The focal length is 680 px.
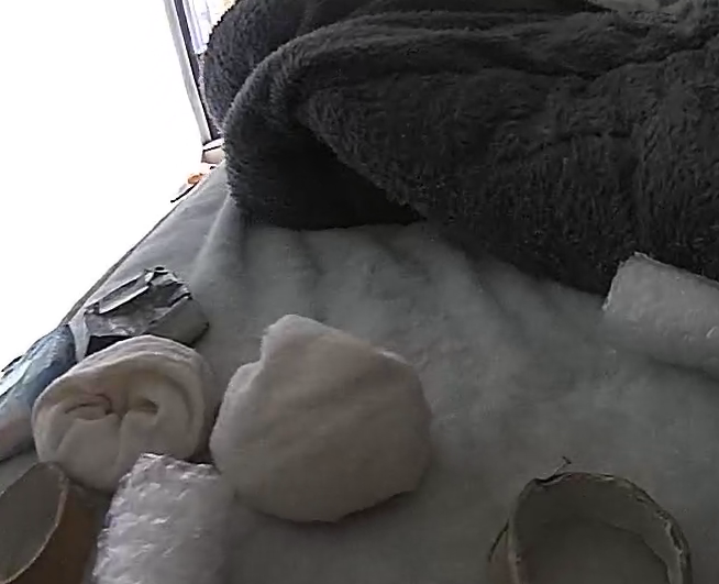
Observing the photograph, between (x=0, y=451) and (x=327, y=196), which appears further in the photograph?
(x=327, y=196)

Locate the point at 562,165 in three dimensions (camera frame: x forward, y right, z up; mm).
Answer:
(282, 85, 57)

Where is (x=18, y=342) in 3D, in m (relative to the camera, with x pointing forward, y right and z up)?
(1.476, -0.828, -0.073)

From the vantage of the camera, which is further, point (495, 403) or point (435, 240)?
point (435, 240)

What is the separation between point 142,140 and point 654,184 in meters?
2.120

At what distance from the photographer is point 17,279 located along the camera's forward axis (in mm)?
1507

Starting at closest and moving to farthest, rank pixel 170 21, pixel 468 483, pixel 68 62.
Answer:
pixel 468 483 → pixel 68 62 → pixel 170 21

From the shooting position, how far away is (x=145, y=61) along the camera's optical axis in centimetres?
216.6

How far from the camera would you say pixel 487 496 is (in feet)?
0.628

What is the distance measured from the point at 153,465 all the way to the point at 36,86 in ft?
5.829

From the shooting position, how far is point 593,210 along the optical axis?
270mm

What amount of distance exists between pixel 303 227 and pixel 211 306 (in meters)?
0.102

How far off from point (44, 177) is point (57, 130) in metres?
0.152

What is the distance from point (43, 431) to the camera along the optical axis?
0.228 meters

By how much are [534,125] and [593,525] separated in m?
0.196

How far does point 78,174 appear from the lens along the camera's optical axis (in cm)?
179.2

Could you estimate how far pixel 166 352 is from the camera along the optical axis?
0.241 m

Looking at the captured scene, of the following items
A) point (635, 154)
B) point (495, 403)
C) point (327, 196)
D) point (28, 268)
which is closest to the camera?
point (495, 403)

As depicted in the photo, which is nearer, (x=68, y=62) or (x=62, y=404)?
(x=62, y=404)

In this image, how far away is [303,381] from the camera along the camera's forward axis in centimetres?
19.3

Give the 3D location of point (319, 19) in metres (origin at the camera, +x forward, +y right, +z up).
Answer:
(0.427, -0.035, 0.182)

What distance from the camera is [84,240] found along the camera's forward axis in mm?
1785

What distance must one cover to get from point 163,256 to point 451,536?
32.8cm
